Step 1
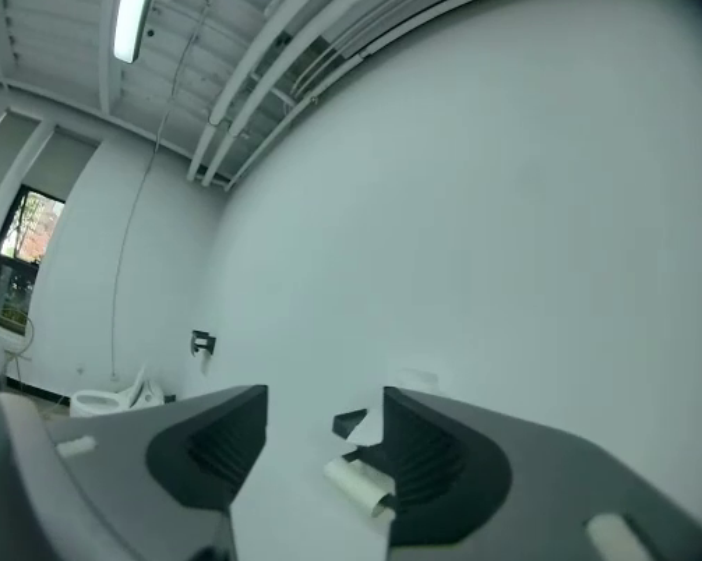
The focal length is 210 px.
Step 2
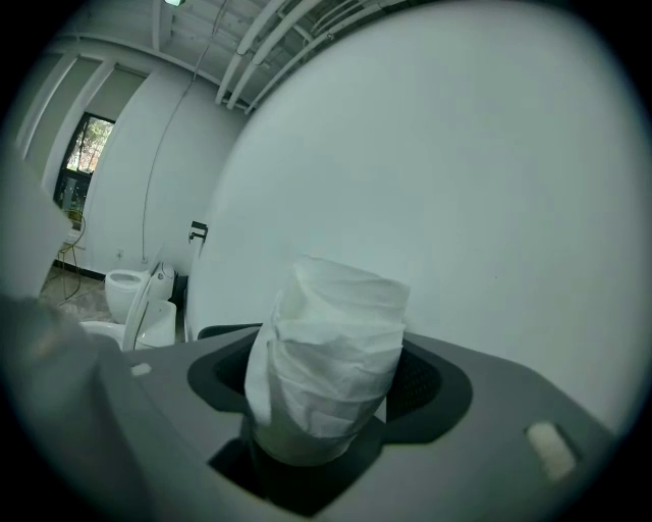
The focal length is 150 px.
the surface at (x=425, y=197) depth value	11cm.
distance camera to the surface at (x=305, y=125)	28cm.
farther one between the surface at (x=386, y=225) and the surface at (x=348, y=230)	The surface at (x=348, y=230).
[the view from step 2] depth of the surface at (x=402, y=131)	13cm.
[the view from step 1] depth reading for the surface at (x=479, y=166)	37cm.
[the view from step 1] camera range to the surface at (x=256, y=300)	78cm.
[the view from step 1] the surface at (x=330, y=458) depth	35cm.
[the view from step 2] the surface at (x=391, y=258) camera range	11cm.
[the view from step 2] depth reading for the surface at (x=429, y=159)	11cm.
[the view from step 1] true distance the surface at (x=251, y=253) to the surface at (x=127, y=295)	160cm.
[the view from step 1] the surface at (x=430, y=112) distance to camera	50cm.
